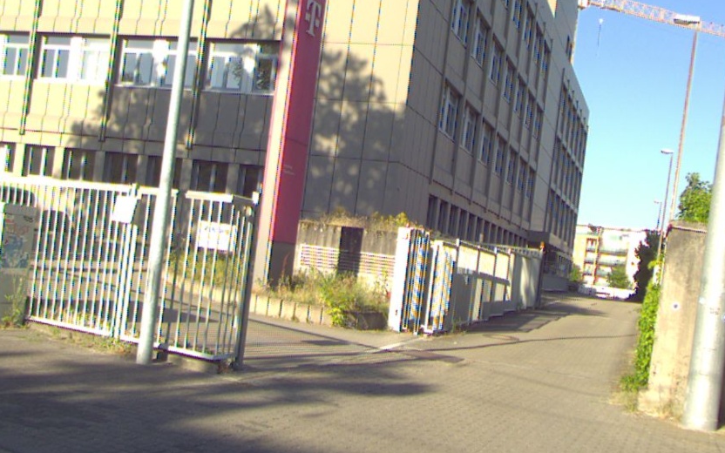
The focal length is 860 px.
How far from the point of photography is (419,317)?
17222 millimetres

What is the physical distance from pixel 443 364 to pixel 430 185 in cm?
2694

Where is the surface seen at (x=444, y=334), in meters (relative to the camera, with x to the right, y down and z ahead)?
(1.71, 2.19, 17.93)

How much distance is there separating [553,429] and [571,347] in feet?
32.6

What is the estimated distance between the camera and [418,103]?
36.9m

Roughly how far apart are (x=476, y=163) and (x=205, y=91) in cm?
1661

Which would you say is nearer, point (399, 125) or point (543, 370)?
point (543, 370)

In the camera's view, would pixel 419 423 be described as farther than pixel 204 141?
No

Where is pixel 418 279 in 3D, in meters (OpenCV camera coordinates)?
(1.16, 1.04, 17.61)

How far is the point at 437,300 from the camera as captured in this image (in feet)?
57.0

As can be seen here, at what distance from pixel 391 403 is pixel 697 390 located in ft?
11.9

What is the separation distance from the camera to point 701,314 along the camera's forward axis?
10133 millimetres

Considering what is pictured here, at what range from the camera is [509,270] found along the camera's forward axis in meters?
26.0

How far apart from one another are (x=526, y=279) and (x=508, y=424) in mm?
20869

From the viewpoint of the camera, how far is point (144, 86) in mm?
39872

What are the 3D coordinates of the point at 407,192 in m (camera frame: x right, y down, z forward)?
(1.89, -1.39, 36.70)

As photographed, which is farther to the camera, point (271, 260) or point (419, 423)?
point (271, 260)

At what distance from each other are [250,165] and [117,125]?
714cm

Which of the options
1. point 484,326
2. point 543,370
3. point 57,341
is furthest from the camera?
point 484,326

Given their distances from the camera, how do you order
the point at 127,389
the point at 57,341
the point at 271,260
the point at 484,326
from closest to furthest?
the point at 127,389
the point at 57,341
the point at 271,260
the point at 484,326

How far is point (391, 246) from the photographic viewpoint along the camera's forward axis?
1959 cm

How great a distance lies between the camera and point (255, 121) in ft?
123

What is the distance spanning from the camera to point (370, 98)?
118 feet
